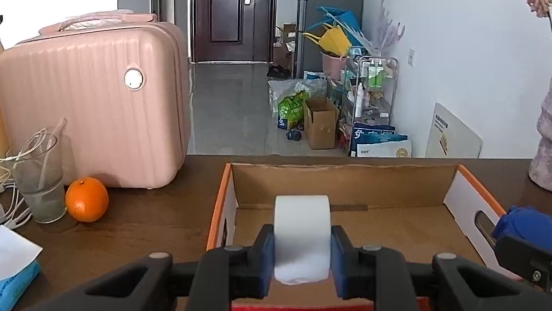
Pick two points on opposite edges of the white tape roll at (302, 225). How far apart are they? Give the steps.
Physical span ≈ 3.8 cm
Opposite edges: (302, 196), (302, 283)
Span in the image = 283 - 196 = 87 px
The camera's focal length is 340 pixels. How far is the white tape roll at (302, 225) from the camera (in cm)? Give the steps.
Distance from the camera = focal length × physical span / span in the image = 340 × 3.8 / 87 = 14.9 cm
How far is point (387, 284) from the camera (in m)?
0.081
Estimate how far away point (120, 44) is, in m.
0.370
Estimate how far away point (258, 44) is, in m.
4.573
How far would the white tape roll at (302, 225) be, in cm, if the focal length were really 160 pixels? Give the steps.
Distance from the camera = focal length × physical span / span in the image = 160 × 3.8 / 87 = 7.0 cm
